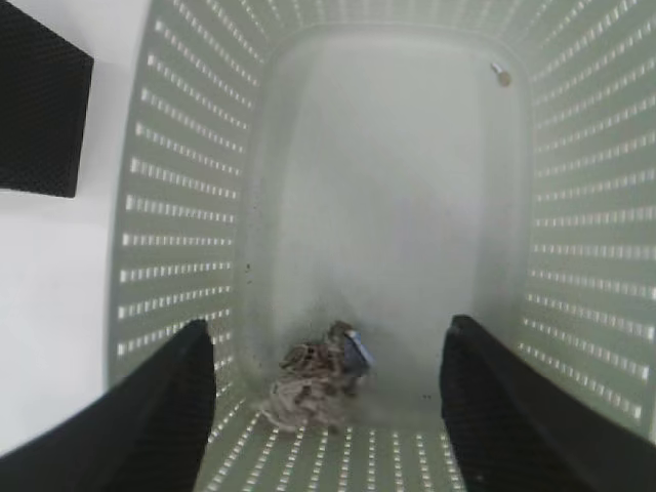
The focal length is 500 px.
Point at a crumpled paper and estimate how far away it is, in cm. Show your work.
Position in the image: (315, 385)
Endpoints: (295, 430), (344, 322)
Size in the image = sqrt((344 - 295)^2 + (430 - 322)^2) = 119 px
Real size ≈ 5.0 cm
Depth = focal length * real size / size in the image = 500 * 5.0 / 119 = 21.0 cm
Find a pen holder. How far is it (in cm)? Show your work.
Position in the image: (36, 113)
Endpoints: (47, 28), (47, 194)
Size in the image = 194 - 28 = 166 px
Real size ≈ 7.1 cm
Depth = focal length * real size / size in the image = 500 * 7.1 / 166 = 21.4 cm
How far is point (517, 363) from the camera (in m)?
0.094
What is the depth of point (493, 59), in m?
0.229
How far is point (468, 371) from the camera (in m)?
0.099
